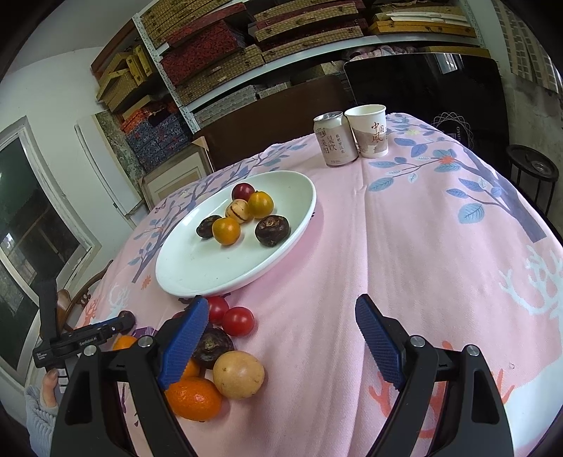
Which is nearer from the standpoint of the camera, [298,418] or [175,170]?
[298,418]

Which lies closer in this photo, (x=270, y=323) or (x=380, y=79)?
(x=270, y=323)

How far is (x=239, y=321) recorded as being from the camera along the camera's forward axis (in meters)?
0.177

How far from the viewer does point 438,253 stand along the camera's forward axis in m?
0.155

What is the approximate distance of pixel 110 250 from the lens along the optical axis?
1.098m

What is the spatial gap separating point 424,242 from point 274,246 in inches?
6.48

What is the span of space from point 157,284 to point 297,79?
1.224m

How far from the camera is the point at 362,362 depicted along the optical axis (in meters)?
0.128

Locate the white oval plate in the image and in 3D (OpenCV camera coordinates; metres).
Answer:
(197, 278), at (-0.112, 0.051, 0.267)

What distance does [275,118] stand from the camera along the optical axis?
1.013 meters

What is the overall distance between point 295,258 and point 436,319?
156 mm

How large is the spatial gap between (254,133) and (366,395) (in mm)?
1202

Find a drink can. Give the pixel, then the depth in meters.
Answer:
[334, 139], 0.326 meters

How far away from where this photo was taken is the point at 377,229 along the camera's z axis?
214 mm

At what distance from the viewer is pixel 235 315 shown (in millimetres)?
180

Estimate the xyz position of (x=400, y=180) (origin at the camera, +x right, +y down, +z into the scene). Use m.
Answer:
(0.158, -0.080, 0.252)

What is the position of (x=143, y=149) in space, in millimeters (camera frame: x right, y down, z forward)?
(-1046, -679, 1274)

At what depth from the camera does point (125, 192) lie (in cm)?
124.5

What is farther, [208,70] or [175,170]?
[175,170]
